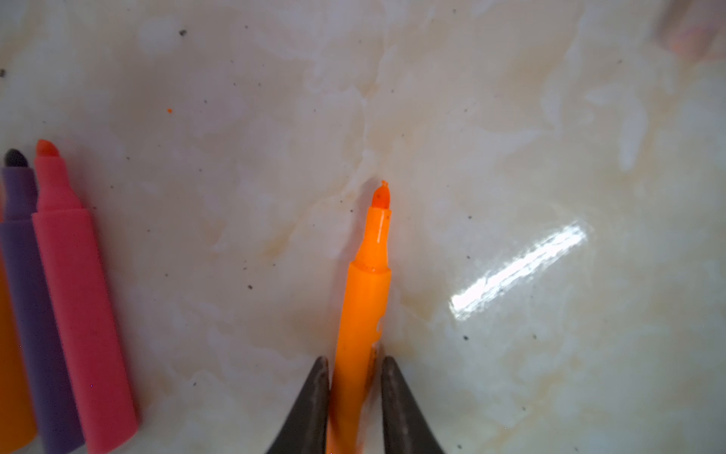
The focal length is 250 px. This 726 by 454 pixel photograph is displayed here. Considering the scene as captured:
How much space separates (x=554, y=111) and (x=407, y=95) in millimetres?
47

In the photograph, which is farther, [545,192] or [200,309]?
[200,309]

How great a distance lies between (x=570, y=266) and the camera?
87mm

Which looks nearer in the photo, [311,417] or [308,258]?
[311,417]

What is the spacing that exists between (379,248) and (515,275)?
5.0 centimetres

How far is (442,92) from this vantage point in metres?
0.09

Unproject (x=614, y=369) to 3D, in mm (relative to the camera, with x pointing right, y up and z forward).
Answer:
(92, -47, 89)

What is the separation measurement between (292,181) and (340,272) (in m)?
0.04

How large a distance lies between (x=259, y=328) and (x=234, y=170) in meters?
0.06

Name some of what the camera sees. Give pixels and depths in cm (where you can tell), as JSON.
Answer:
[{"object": "orange pen", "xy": [365, 299], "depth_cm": 8.5}, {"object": "purple pen", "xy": [27, 294]}, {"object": "pink pen", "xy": [78, 294], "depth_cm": 9.9}]

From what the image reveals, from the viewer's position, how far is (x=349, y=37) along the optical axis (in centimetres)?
8.8

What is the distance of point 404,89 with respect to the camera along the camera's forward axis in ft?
0.29

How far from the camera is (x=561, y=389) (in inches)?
3.62

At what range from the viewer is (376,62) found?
0.287 ft

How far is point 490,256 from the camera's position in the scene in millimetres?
90

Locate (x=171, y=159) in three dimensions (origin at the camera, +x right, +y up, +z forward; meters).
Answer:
(-0.071, 0.025, 0.100)

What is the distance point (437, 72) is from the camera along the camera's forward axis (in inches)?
3.37
